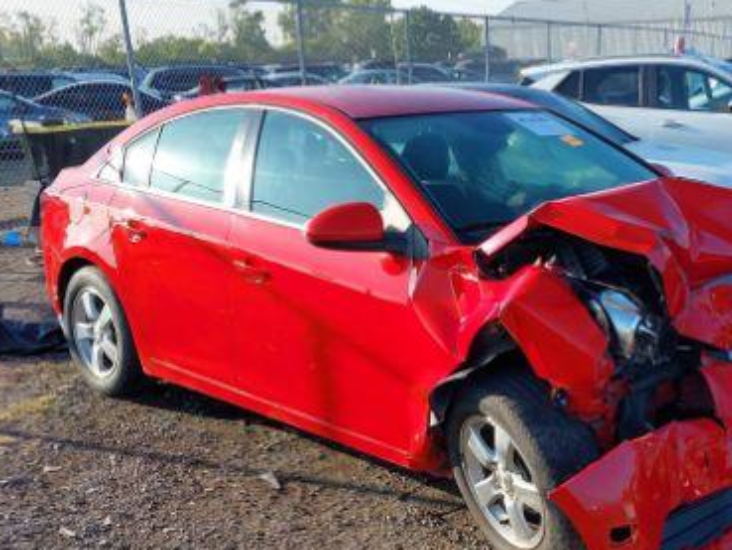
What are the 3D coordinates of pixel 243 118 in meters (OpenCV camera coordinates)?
(-0.56, -0.72, 4.81)

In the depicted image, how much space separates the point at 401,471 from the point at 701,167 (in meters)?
4.11

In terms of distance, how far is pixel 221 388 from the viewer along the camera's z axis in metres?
4.75

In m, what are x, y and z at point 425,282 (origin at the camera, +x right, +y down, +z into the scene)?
(0.21, 0.03, 3.62)

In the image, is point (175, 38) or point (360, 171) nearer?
point (360, 171)

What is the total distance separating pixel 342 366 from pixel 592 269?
1.13 m

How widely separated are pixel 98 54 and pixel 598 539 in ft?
38.3

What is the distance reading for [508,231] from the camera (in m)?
3.35

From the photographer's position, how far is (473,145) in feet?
14.3

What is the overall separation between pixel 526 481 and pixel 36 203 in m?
6.43

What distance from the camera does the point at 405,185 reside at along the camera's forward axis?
3947mm

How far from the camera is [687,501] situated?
2.87 meters

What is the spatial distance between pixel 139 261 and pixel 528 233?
2403 mm

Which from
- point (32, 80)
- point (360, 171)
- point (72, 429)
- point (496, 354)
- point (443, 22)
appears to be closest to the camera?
point (496, 354)

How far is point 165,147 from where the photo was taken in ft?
17.2

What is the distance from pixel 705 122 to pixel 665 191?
700cm

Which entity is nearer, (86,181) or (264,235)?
(264,235)

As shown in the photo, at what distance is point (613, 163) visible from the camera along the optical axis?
183 inches

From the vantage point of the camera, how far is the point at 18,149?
59.0 ft

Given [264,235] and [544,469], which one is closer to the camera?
[544,469]

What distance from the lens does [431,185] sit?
157 inches

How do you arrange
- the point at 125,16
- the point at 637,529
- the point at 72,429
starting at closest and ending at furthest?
the point at 637,529, the point at 72,429, the point at 125,16

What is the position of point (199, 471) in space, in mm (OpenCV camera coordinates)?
(-747, 885, 4627)
